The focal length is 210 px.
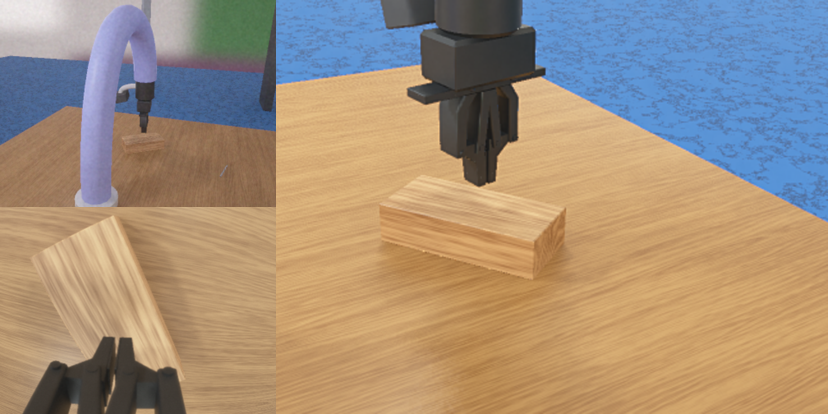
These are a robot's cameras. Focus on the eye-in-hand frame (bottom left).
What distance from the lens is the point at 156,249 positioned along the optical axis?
0.444 feet

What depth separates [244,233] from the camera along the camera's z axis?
130 mm

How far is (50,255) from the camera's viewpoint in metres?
0.108

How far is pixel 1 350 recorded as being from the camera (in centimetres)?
17.3

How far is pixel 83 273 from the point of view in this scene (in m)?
0.112

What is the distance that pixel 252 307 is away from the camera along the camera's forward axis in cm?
15.3

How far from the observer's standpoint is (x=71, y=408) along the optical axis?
7.91 inches

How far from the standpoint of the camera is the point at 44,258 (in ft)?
0.354
